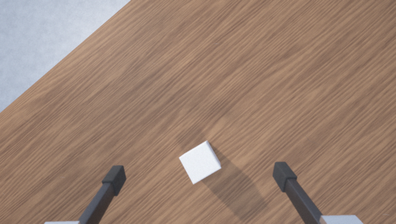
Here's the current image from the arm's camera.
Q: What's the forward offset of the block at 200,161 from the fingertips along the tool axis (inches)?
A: 1.5 in
